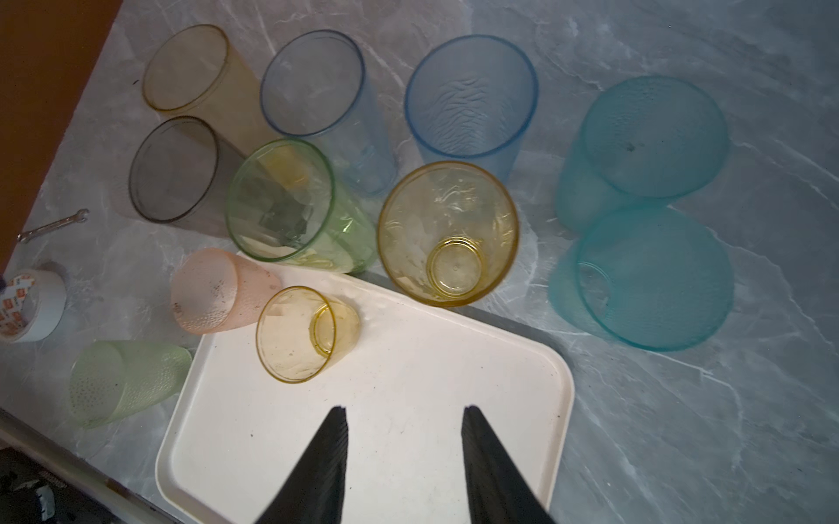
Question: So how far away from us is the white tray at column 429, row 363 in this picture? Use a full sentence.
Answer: The range from the camera to the white tray at column 429, row 363 is 11.5 inches.

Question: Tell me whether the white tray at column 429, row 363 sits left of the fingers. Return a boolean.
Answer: False

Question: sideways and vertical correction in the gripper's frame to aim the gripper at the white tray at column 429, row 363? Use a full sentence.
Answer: The sideways and vertical offset from the gripper's axis to the white tray at column 429, row 363 is 0.9 inches right and 5.3 inches down.

